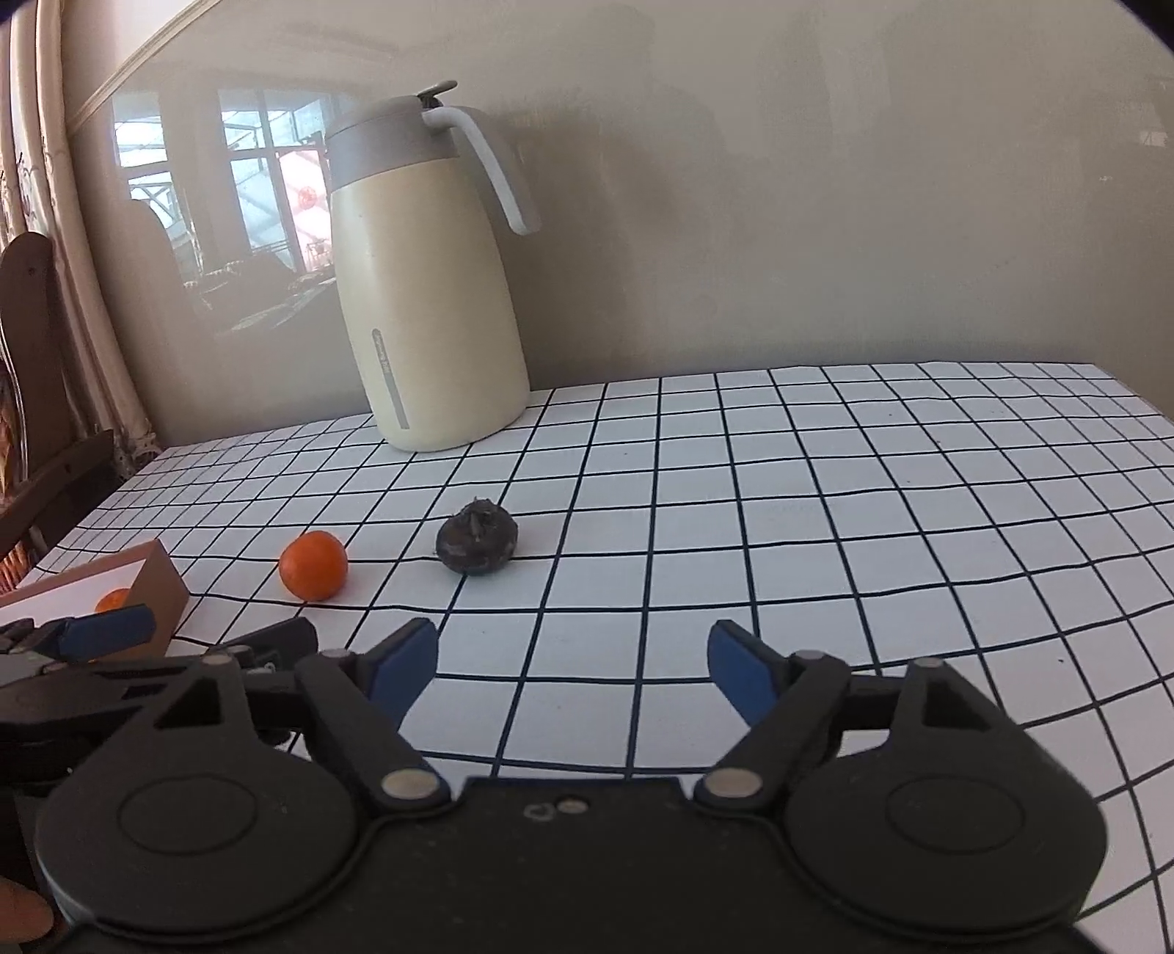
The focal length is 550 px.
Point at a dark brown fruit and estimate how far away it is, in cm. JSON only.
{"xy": [475, 541], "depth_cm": 27.0}
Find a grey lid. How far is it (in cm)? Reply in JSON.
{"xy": [376, 137], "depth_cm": 30.5}
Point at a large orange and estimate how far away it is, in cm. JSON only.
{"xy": [312, 568], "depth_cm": 26.5}
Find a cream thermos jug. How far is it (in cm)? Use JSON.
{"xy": [417, 263], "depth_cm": 34.9}
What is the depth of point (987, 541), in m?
0.22
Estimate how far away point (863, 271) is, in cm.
40.8
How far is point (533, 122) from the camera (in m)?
0.39
